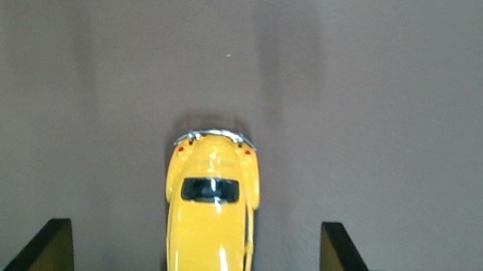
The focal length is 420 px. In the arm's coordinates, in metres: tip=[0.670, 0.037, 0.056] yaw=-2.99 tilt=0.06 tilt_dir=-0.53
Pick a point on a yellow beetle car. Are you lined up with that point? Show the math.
Yellow beetle car: at (212, 241)
Spot straight below the gripper: (205, 210)
Offset right in the picture ≈ 0.002 m
Offset up in the picture ≈ -0.012 m
Picture right, in the arm's axes = (cos(yaw), sin(yaw)) = (cos(-2.99), sin(-2.99)) = (-0.989, -0.151)
Picture up, in the arm's axes = (-sin(yaw), cos(yaw)) = (0.151, -0.989)
Move = offset right * picture right + offset up * picture up = 0.002 * (-0.989, -0.151) + (-0.012) * (0.151, -0.989) = (-0.004, 0.012) m
Goal = tip + move = (0.670, 0.037) + (-0.004, 0.012) = (0.666, 0.049) m
Distance to move = sqrt((-0.004)^2 + 0.012^2) = 0.013 m
Lined up (within 0.02 m)? 0.013 < 0.02, so yes
